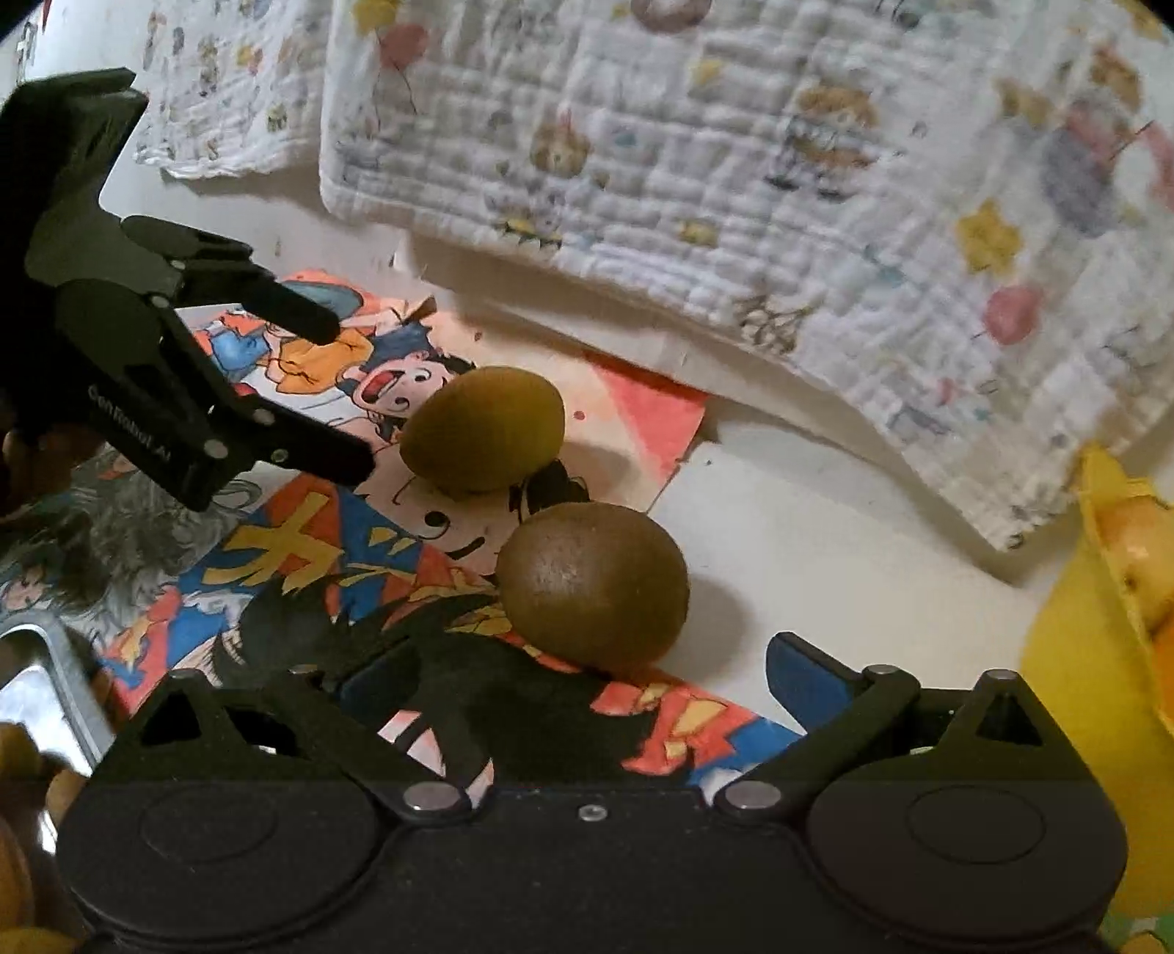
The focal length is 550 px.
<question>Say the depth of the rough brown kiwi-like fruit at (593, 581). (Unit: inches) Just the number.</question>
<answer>6.5</answer>
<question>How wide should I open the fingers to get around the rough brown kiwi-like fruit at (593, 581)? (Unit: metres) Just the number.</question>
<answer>0.064</answer>
